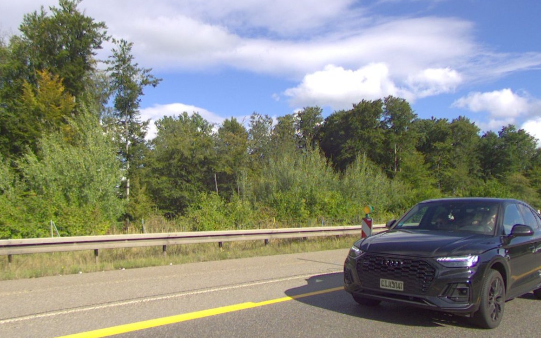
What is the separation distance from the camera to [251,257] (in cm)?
1252

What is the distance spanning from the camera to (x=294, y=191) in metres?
37.2

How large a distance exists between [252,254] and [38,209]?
1097cm

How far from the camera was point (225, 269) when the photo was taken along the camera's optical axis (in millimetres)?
10209

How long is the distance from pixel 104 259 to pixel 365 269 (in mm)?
7166

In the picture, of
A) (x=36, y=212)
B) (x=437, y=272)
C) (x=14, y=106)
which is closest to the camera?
(x=437, y=272)

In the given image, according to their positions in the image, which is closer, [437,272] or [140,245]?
[437,272]

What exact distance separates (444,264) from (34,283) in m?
6.68

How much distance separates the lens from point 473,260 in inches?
224

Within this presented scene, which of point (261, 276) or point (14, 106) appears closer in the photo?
point (261, 276)

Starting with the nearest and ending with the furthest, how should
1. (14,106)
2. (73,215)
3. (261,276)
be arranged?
1. (261,276)
2. (73,215)
3. (14,106)

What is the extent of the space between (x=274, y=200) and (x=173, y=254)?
2635cm

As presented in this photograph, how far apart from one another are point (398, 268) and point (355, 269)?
0.61 m

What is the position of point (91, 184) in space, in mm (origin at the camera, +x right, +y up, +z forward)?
(-10454, -835, 25913)

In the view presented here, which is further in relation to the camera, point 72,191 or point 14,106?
point 14,106

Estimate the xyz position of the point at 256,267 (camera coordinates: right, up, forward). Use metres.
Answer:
(-0.34, -2.20, 10.71)

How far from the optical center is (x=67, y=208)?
69.0ft

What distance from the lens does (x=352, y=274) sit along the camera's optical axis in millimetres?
6781

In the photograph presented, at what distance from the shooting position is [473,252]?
5.76 metres

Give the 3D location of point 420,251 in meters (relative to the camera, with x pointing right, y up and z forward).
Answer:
(1.89, -1.02, 6.19)

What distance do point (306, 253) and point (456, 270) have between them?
8.39 meters

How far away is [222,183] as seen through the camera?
205 feet

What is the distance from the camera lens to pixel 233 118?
247 ft
